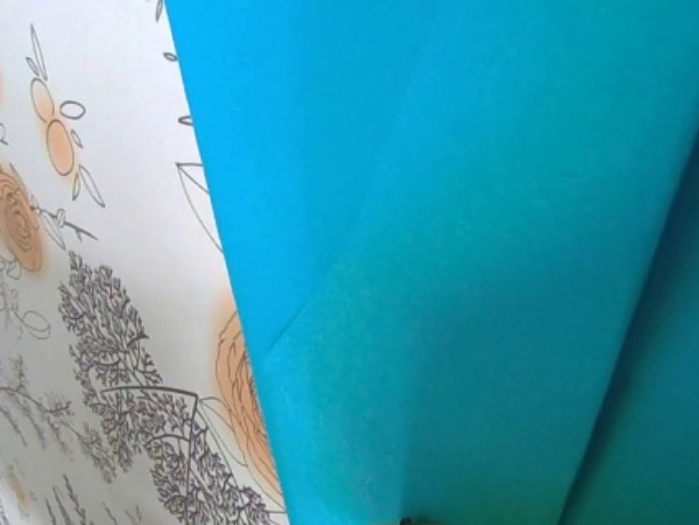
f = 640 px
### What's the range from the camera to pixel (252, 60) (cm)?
8.8

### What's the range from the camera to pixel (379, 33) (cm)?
7.2

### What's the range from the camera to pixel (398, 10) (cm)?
7.0

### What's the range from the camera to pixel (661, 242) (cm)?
5.5

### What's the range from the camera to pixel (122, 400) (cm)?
15.6

